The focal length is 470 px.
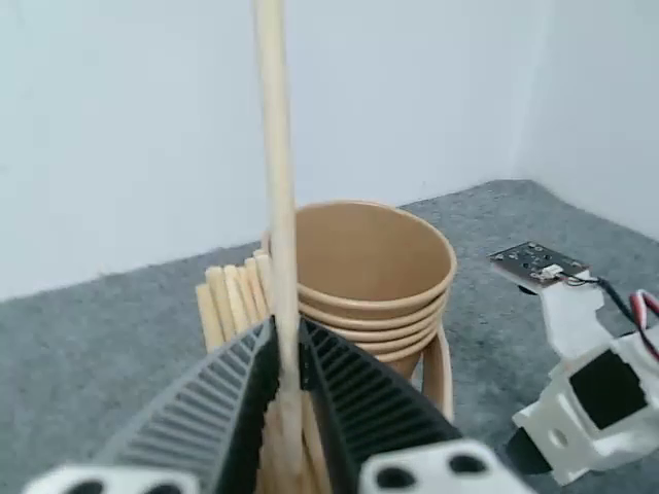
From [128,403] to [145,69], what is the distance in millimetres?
285

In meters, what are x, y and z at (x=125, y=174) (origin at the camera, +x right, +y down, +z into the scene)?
(-0.186, -0.064, 0.453)

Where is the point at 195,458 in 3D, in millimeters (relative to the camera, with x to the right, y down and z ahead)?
(-20, 36, 77)

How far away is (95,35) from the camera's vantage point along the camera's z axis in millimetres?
393

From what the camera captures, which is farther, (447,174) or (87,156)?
(447,174)

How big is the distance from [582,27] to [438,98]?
0.211m

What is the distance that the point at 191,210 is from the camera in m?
0.502

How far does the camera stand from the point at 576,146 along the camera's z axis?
65.8 centimetres

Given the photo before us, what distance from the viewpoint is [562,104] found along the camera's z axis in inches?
25.98

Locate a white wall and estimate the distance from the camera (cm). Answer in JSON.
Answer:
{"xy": [135, 124], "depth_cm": 43.8}

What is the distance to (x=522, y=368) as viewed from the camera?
0.379 m

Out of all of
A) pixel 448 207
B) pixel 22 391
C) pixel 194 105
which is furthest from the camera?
pixel 448 207

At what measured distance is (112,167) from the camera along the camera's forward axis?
44.5 cm

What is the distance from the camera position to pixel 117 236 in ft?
1.554

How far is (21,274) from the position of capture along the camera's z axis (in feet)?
1.448

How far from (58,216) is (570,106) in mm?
650

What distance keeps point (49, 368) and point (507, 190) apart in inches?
24.54
